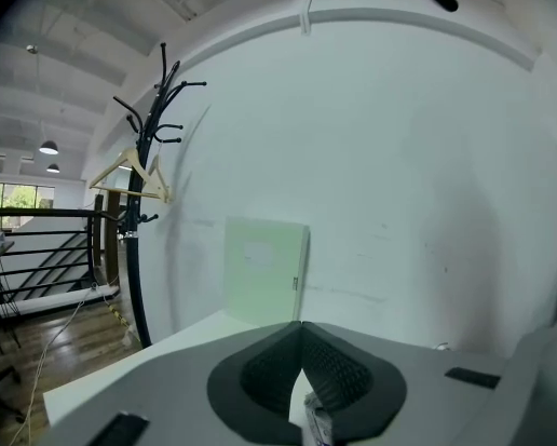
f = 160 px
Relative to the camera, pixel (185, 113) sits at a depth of 81 centimeters.
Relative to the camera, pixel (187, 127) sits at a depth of 78 centimeters.
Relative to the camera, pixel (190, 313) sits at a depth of 68 centimeters.
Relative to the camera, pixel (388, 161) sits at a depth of 39 centimeters.
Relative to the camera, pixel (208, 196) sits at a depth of 66 centimeters.
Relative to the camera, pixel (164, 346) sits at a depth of 29 centimeters.
